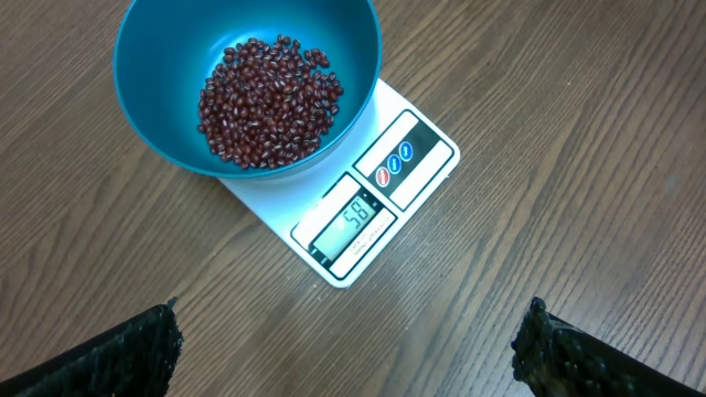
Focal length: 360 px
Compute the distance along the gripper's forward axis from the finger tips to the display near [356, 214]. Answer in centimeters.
17.9 centimetres or so.
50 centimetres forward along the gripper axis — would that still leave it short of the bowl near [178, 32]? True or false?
false
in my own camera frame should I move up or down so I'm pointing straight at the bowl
It's up.
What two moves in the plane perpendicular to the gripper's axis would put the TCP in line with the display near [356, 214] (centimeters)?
You'd move 0.2 centimetres right and 6.3 centimetres down.
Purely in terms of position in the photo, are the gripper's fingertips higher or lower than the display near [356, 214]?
The gripper's fingertips are lower in the photo.
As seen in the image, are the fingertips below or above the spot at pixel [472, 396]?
In the image, the fingertips are above the spot at pixel [472, 396].
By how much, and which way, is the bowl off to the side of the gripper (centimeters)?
12.9 centimetres left to line up with the bowl.
